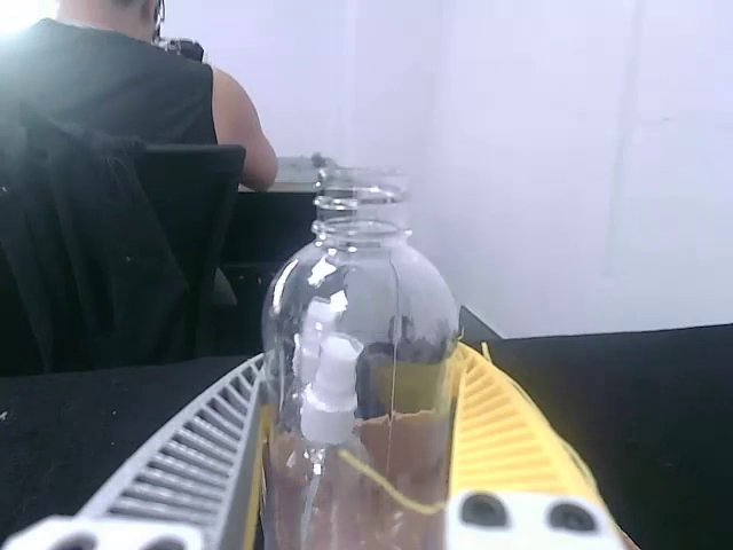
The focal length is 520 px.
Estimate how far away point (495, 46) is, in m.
1.275
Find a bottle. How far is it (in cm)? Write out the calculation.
Location: (360, 317)
Endpoints: (265, 359), (447, 359)
Apparent size = 447 − 265 = 182 px
True size ≈ 3.9 cm
Depth = focal length × true size / apparent size = 520 × 3.9 / 182 = 11.1 cm
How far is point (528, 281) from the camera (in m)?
1.180
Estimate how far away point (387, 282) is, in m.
0.107
